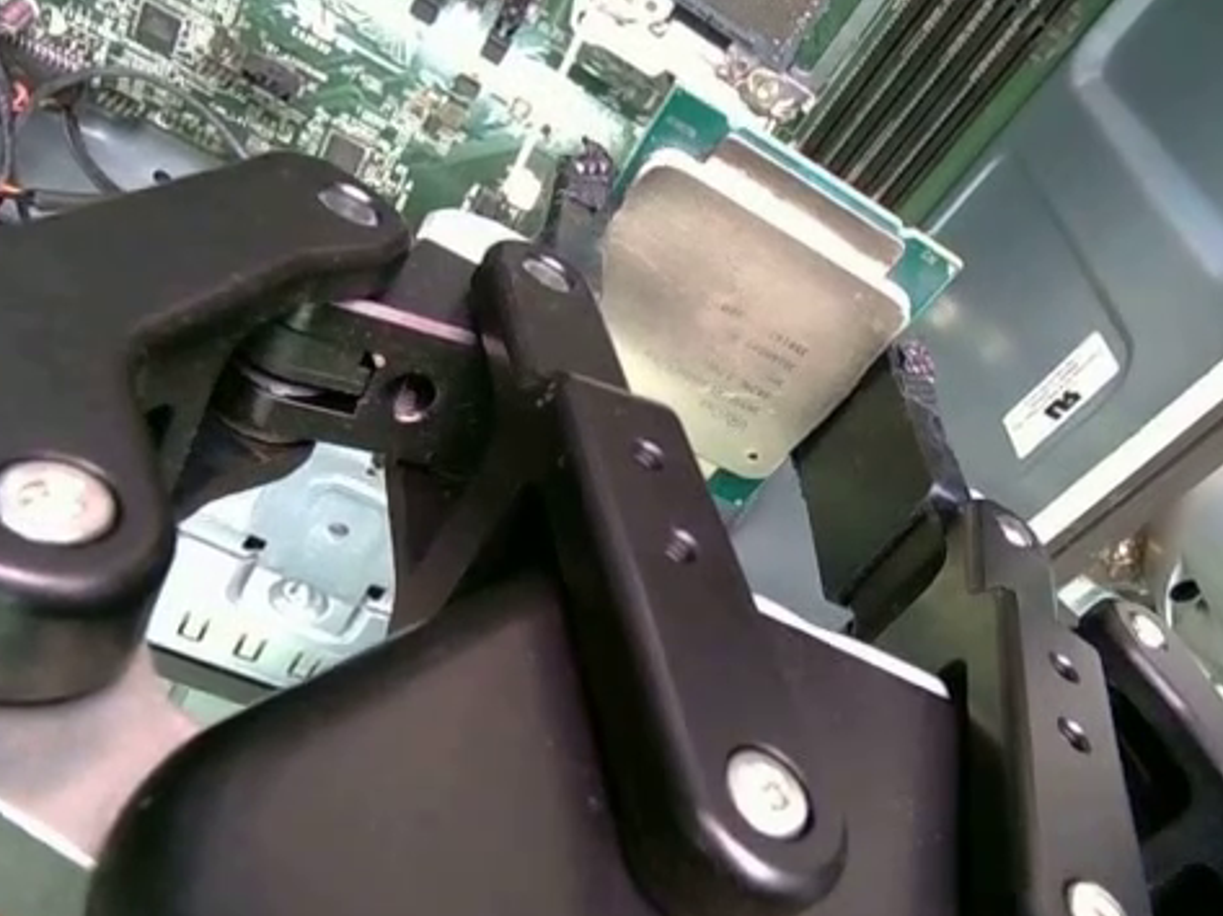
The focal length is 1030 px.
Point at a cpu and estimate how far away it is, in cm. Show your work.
Position in the image: (743, 327)
Opposite edges: (611, 217), (857, 380)
Apparent span = sqrt((857 - 611)^2 + (380 - 217)^2) = 295 px
Actual span ≈ 4.3 cm
Depth = focal length * actual span / apparent span = 1030 * 4.3 / 295 = 15.0 cm
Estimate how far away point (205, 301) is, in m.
0.083
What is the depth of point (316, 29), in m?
0.287
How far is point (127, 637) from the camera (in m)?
0.064
